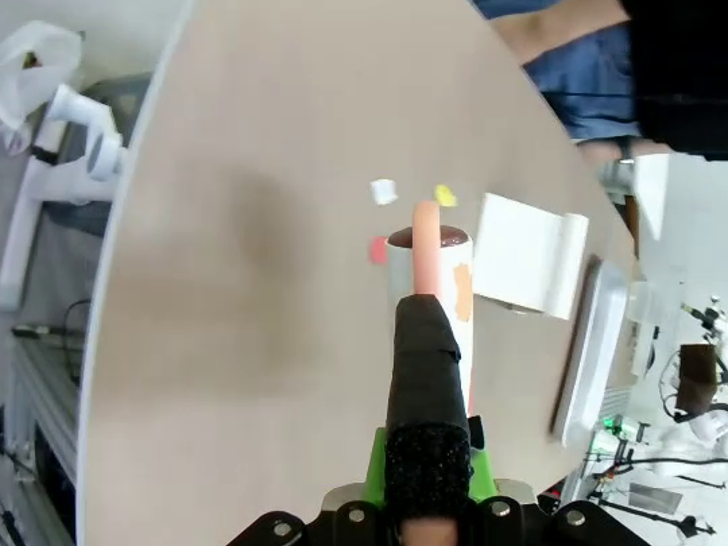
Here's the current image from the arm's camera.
Prompt: Seen from the camera, which is farther off, the point at x=78, y=511 or the point at x=281, y=527?
Response: The point at x=78, y=511.

Prompt: Does the gap between the lens and the point at x=200, y=518 exceed 450 mm? Yes or no?
Response: No.

Prompt: How far away does the point at x=200, y=85 sit from the point where this was shot?
Response: 238 mm.

Prompt: From this vantage point, how far off is the point at x=356, y=197?
Response: 340 mm.

Prompt: The point at x=273, y=295 — depth?
Response: 298 mm.

Prompt: How far is the point at x=356, y=197 away from the point at x=200, y=84?
Response: 140 mm.

Prompt: Compute the depth of the point at x=200, y=84 in camera coordinates.
Response: 238 mm.

Prompt: Between the point at x=78, y=511 and the point at x=281, y=527, what's the distance?
Response: 199 mm.

